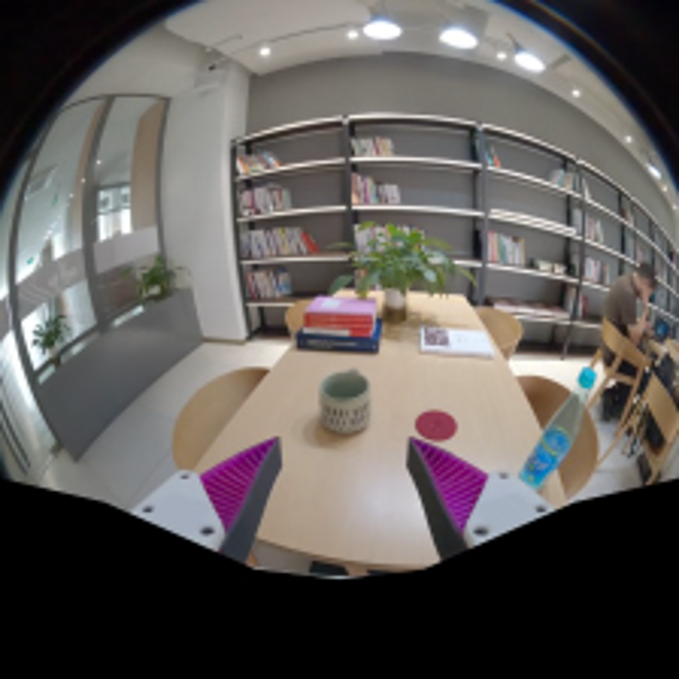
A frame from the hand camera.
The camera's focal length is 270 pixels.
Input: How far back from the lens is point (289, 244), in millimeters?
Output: Approximately 2256 mm.
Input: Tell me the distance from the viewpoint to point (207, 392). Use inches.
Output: Approximately 26.3 in.
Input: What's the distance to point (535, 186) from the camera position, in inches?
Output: Approximately 62.5 in.
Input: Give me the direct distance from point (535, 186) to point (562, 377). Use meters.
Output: Approximately 1.764 m.
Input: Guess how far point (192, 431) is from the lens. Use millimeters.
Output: Approximately 570 mm.
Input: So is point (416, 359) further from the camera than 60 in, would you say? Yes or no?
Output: No.
